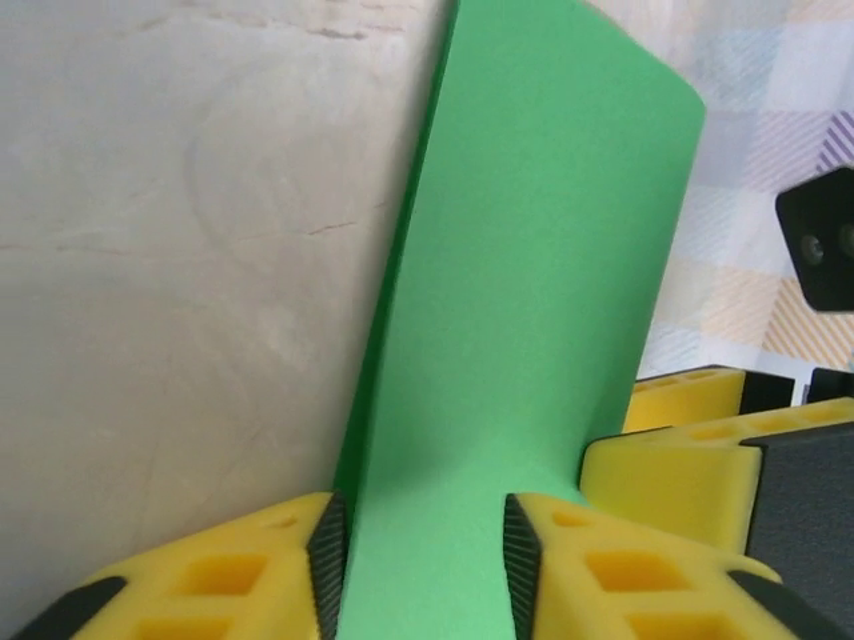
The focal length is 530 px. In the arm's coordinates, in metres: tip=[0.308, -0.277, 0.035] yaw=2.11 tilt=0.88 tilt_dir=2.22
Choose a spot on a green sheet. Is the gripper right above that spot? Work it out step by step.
Green sheet: pixel (526, 267)
Going straight down, the gripper lands at: (386, 497)
Offset right in the picture ≈ 0.041 m
Offset up in the picture ≈ 0.036 m
Picture right, in the arm's axes = (cos(yaw), sin(yaw)) = (cos(2.11), sin(2.11)) = (-0.513, 0.858)
Picture up, in the arm's axes = (-sin(yaw), cos(yaw)) = (-0.858, -0.513)
Move = offset right × picture right + offset up × picture up = 0.041 × (-0.513, 0.858) + 0.036 × (-0.858, -0.513) = (-0.052, 0.017) m
New position = tip + move = (0.308, -0.277) + (-0.052, 0.017) = (0.256, -0.260) m
Distance to move = √((-0.052)² + 0.017²) = 0.055 m
Lined up (within 0.02 m)? 0.055 ≥ 0.02, so no
